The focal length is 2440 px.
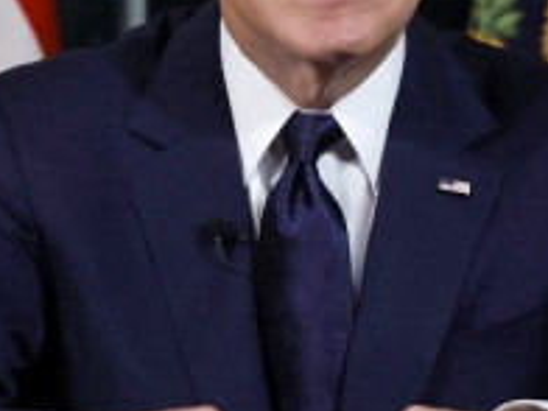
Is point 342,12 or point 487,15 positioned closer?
point 342,12

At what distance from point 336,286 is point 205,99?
242 mm

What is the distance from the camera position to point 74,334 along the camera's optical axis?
2196 mm

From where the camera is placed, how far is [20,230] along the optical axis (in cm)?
222

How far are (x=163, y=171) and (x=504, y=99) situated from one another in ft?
1.16

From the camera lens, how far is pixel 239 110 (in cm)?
229

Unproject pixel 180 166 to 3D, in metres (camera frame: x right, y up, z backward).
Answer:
(-0.08, 0.04, -2.22)

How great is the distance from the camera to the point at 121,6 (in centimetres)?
451

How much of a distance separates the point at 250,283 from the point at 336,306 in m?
0.08

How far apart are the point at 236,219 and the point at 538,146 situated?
0.98 ft

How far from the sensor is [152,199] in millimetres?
2200

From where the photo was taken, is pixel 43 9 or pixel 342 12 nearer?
pixel 342 12

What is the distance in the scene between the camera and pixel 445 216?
2195mm

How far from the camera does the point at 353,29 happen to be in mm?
2222

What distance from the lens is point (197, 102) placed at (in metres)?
2.28

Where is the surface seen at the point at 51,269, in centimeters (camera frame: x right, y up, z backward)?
(-20, -6, -221)

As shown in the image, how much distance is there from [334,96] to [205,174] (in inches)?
6.8

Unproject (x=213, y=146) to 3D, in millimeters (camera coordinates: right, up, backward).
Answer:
(-55, 54, -2229)

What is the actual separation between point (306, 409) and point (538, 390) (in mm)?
238

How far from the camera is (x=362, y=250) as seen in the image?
7.31ft

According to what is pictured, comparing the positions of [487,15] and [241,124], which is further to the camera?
[487,15]
